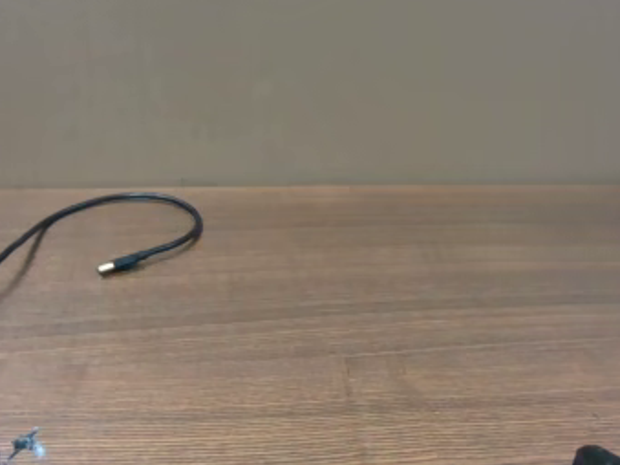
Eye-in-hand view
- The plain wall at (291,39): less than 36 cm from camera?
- No
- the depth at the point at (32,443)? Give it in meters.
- Approximately 0.307 m
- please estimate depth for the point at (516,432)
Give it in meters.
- Approximately 0.331 m
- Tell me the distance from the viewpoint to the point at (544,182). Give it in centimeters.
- Approximately 66.1 cm
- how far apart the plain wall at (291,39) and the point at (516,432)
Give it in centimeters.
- Approximately 39.7 cm
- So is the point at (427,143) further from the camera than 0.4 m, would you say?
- Yes
